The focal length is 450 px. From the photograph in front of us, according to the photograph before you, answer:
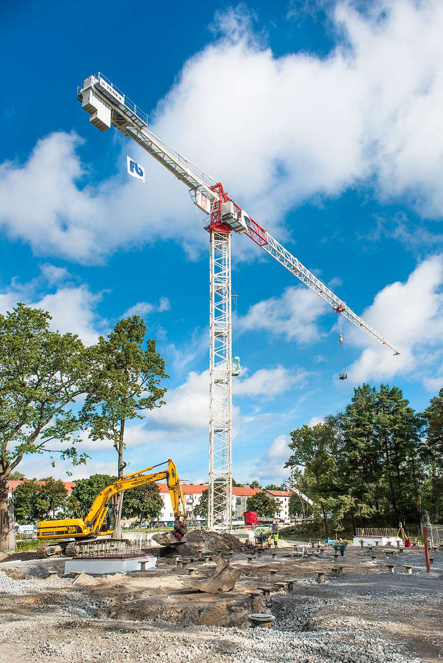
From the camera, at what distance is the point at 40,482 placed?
70688mm

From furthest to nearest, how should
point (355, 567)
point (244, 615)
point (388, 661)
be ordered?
point (355, 567) → point (244, 615) → point (388, 661)

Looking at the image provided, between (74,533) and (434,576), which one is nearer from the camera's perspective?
(434,576)

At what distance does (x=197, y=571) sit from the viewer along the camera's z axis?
66.2 feet

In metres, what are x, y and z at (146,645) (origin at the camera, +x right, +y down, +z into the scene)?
(-1.49, 6.23, 8.84)

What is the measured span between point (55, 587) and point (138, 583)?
2994mm

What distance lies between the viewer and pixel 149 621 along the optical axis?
11164 millimetres

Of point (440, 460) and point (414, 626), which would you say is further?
point (440, 460)

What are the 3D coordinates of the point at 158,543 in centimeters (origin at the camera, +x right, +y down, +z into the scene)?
(-419, 1405, 2944)

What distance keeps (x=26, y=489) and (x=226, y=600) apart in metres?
59.4

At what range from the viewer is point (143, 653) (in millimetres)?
8391

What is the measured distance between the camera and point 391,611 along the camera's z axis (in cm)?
1141

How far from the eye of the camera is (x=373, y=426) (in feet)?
157

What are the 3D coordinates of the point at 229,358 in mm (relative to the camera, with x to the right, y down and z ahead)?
(719, 2568, 42312)

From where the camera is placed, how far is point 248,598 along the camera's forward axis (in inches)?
530

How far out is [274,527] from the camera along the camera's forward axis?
38.2 m

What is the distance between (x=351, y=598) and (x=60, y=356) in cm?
2545

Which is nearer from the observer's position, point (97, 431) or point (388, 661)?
point (388, 661)

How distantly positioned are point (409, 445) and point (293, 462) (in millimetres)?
14384

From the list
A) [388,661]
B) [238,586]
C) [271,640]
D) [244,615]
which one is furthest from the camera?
[238,586]

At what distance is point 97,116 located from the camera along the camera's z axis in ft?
114

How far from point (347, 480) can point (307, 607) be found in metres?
38.0

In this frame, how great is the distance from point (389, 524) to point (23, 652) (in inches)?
1723
